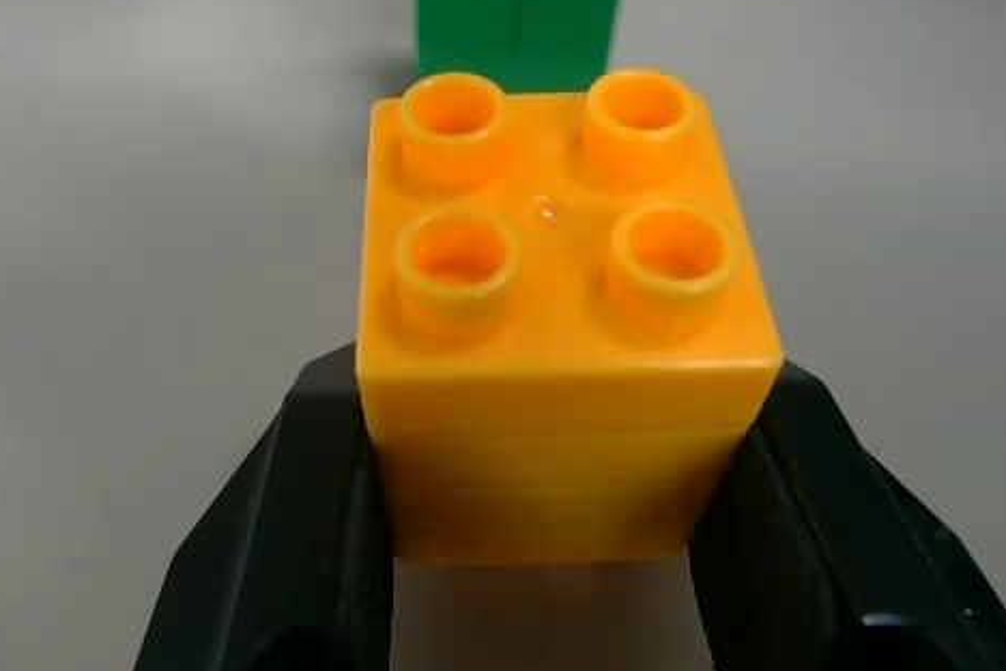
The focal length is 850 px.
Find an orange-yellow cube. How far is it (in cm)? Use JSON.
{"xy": [570, 353], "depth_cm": 6.6}
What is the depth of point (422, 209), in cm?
7.7
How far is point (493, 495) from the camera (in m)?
0.078
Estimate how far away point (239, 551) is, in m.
0.063
